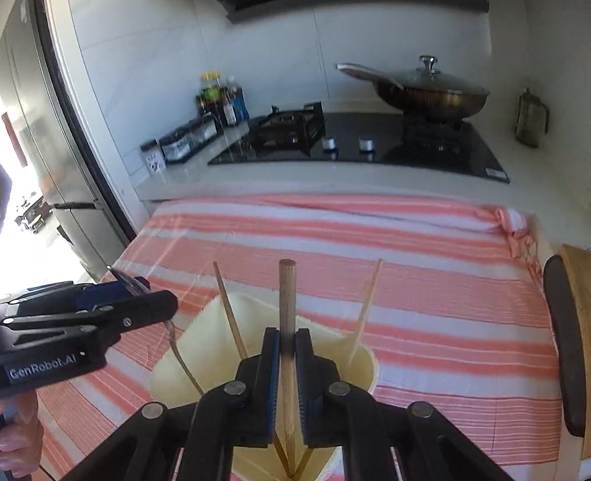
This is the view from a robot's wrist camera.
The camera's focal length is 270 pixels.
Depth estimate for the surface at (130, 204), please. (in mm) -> It's roughly 711 mm from the lens.
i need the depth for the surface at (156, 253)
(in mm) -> Estimated at 522 mm.
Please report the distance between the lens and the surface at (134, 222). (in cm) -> Looks like 73.8 cm.
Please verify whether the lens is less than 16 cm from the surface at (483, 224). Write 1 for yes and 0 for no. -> 0
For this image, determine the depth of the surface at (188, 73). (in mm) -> Roughly 835 mm.
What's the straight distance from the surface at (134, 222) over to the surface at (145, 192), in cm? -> It's about 10.5 cm.
